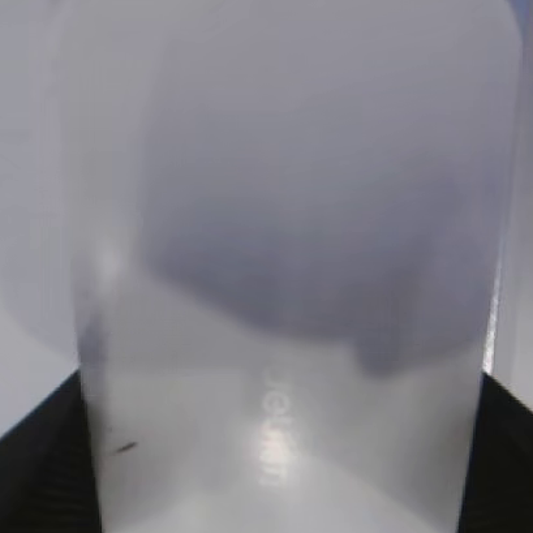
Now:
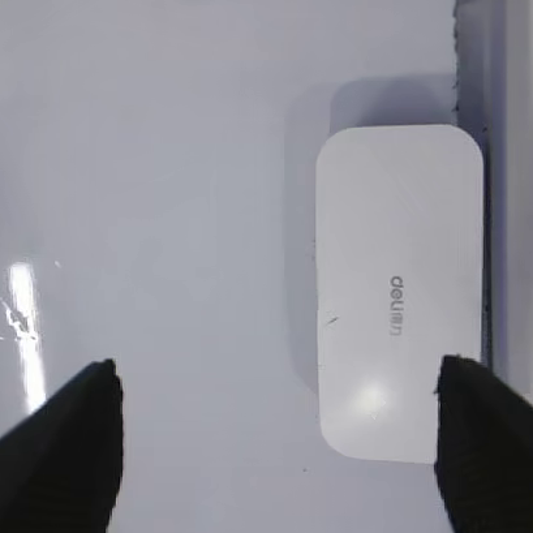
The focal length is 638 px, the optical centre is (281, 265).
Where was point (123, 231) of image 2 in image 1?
out of view
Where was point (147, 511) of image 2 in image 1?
out of view
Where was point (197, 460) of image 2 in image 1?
hidden
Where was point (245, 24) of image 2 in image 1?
out of view
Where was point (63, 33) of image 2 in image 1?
out of view
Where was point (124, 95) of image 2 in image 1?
out of view
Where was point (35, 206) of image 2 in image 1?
out of view
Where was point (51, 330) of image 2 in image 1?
out of view
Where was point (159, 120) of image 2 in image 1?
out of view
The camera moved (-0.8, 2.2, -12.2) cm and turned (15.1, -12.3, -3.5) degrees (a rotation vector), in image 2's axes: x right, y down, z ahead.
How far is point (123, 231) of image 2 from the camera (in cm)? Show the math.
Match in image 1: out of view, so can't triangulate
Depth ~ 29.1 cm
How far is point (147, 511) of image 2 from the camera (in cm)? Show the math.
Match in image 1: out of view, so can't triangulate
Depth ~ 31.2 cm
